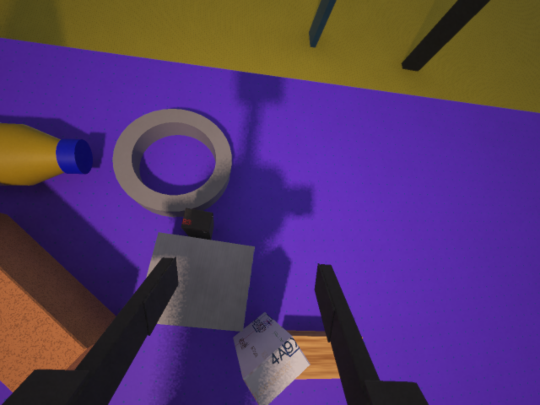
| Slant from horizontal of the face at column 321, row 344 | 0° |
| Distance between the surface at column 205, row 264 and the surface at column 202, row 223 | 32 mm |
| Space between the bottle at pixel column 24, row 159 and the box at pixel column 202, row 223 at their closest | 99 mm |
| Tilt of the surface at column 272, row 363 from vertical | 89° |
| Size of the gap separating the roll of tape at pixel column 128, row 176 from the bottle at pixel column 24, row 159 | 22 mm |
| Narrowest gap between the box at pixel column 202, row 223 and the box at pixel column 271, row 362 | 86 mm |
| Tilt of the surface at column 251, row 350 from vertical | 0° |
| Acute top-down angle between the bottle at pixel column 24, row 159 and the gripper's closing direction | 6° |
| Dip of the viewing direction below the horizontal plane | 70° |
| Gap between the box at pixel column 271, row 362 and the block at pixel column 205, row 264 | 11 mm |
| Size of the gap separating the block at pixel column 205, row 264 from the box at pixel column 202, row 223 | 5 mm |
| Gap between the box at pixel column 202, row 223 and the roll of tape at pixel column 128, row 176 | 7 mm |
